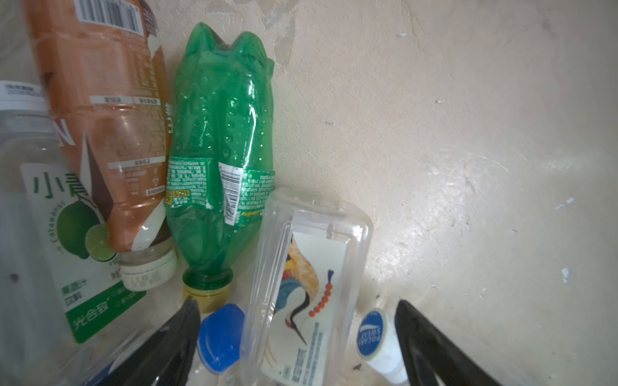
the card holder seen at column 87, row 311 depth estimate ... Not in the image
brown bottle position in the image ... column 107, row 116
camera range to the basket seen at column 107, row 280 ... Not in view
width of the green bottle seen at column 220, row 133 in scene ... 6.1 centimetres
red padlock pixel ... Not in frame
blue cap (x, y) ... column 220, row 337
